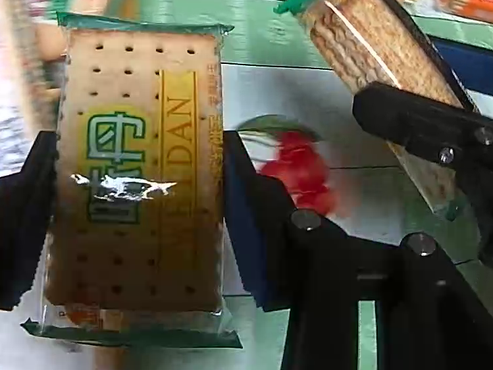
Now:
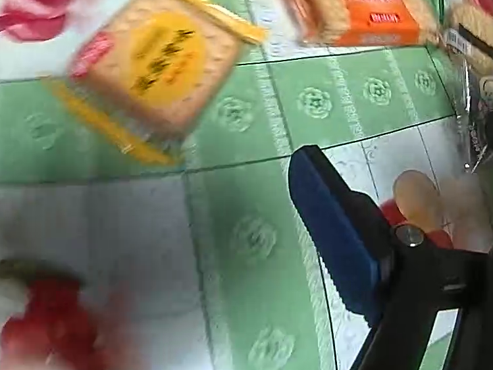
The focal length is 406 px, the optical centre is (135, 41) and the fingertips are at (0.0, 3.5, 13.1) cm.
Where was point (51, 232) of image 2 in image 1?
[294, 104]
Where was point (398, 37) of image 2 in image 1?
out of view
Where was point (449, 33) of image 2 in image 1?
out of view
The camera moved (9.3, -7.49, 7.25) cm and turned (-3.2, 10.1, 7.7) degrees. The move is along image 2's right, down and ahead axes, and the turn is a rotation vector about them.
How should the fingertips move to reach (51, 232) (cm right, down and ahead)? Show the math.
Same point in image 1: (294, 104)
Lens distortion: too large to triangulate
Depth by eye ≈ 16.6 cm
Right of the camera ≈ -3.8 cm
Down from the camera ≈ 8.6 cm
From the fingertips = (right, down, depth) − fingertips = (-3.8, 8.6, 16.6) − (0.0, 3.5, 13.1) = (-3.8, 5.1, 3.5) cm
Between the fingers? no
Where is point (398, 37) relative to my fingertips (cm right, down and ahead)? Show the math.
Same point in image 1: out of view, so can't triangulate
Depth by eye ≈ 23.0 cm
Right of the camera ≈ 17.5 cm
Down from the camera ≈ -0.2 cm
From the fingertips = (right, down, depth) − fingertips = (17.5, -0.2, 23.0) − (0.0, 3.5, 13.1) = (17.5, -3.7, 9.9) cm
Between the fingers? no
